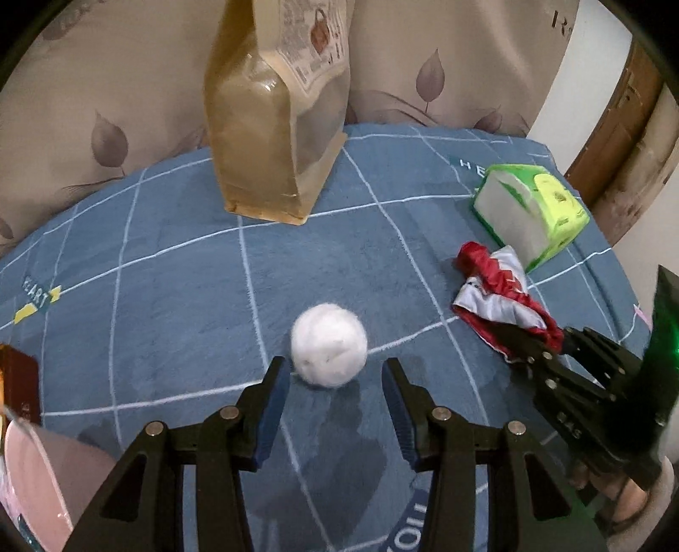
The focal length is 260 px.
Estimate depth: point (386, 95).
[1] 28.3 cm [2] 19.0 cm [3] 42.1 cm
1
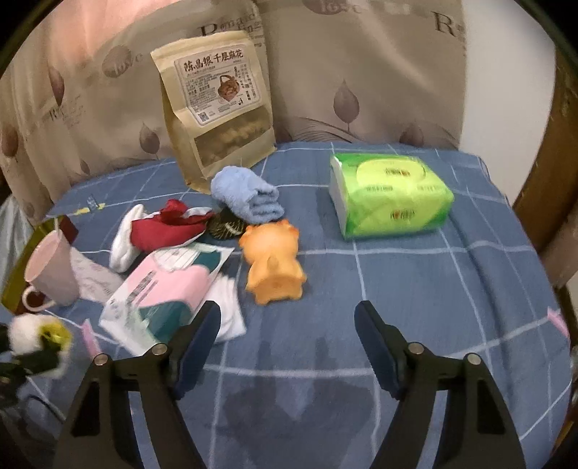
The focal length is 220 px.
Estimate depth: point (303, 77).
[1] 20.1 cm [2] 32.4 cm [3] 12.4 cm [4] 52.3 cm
2
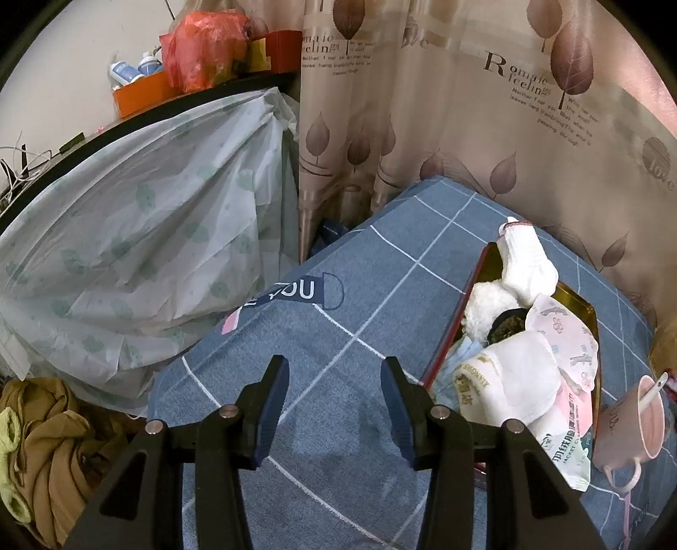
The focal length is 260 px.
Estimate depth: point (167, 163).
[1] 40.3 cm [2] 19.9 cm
1
